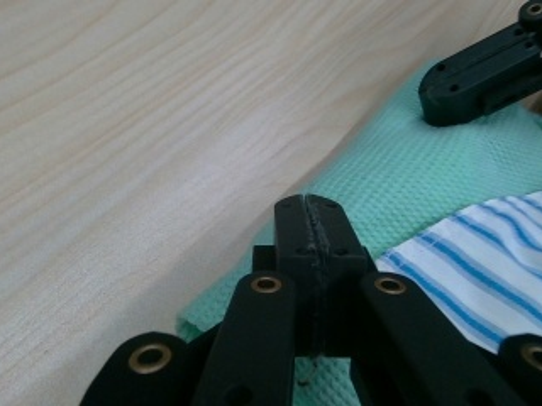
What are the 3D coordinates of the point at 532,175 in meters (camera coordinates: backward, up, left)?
(-0.163, 0.013, -0.117)

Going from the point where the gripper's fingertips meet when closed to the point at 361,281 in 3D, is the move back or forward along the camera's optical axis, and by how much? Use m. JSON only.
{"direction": "back", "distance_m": 0.040}

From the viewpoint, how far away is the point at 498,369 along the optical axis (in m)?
0.056

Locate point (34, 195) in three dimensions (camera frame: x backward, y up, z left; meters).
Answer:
(-0.133, 0.003, 0.086)

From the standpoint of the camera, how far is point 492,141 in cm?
15.8

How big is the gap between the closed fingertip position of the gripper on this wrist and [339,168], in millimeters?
40

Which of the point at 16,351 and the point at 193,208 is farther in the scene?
the point at 193,208

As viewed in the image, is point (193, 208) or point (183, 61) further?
point (183, 61)

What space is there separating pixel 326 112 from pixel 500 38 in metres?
0.073

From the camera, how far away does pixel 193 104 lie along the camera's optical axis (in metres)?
0.162

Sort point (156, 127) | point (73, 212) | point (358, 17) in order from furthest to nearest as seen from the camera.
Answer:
1. point (358, 17)
2. point (156, 127)
3. point (73, 212)

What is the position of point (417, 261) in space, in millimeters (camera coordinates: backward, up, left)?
(-119, -19, -48)

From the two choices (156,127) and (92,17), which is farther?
(92,17)

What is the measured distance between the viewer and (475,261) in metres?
0.128

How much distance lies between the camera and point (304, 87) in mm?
177

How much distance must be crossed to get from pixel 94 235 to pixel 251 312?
90mm

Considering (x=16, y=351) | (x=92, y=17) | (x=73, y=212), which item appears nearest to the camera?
(x=16, y=351)

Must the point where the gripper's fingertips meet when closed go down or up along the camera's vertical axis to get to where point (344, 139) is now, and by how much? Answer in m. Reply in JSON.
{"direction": "up", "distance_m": 0.035}

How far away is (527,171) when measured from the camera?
16.2 cm

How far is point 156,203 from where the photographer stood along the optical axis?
0.139m

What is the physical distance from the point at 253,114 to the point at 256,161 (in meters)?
0.025

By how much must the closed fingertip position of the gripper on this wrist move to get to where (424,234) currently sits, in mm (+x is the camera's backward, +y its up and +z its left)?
(-12, -4, -41)

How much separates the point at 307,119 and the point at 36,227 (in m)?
0.117

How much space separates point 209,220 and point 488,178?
0.375 ft

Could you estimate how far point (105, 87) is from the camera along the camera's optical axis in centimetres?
15.8

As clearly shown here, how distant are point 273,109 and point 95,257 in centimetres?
9.7

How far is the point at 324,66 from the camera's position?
0.186 meters
